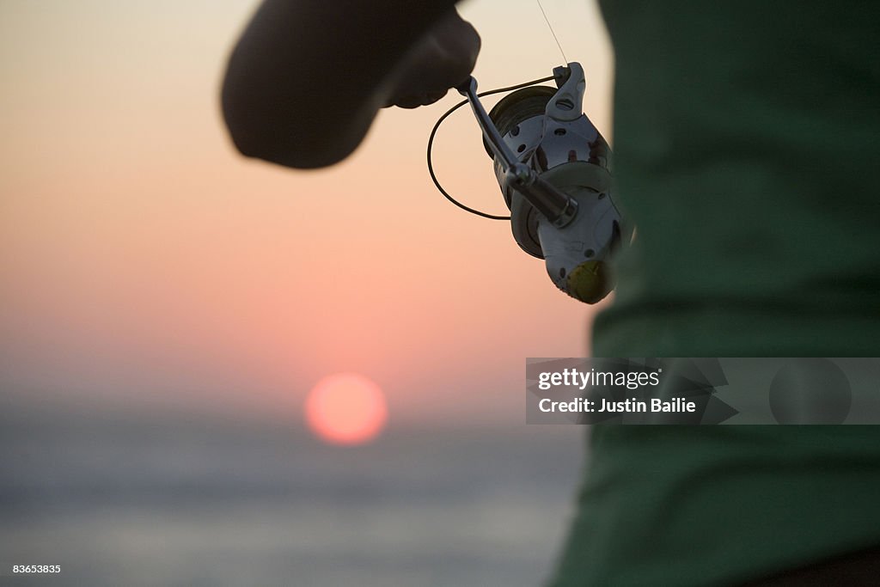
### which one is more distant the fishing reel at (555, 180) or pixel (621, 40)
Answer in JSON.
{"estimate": "fishing reel at (555, 180)"}

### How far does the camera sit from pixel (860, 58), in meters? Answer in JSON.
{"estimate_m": 0.599}

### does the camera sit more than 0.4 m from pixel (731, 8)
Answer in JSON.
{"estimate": true}

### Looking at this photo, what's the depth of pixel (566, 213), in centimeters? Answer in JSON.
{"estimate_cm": 89.4}

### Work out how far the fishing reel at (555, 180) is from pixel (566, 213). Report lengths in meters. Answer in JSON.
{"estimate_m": 0.030}

